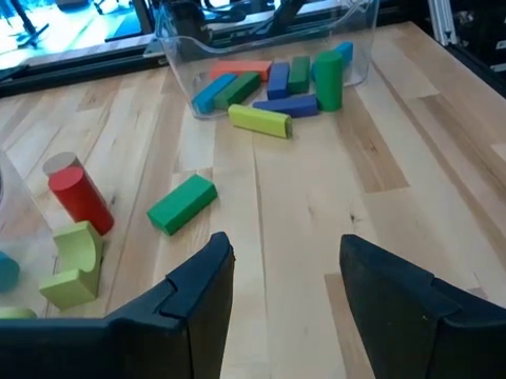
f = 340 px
Q1. Compare the green bar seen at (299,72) and the red cylinder: which one is farther from the gripper's fingertips? Return JSON.
A1. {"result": "green bar"}

Q2. Between the green block seen at (190,198) and the red-orange block seen at (236,67), which sits farther from the robot's fingertips? Return JSON.
A2. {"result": "red-orange block"}

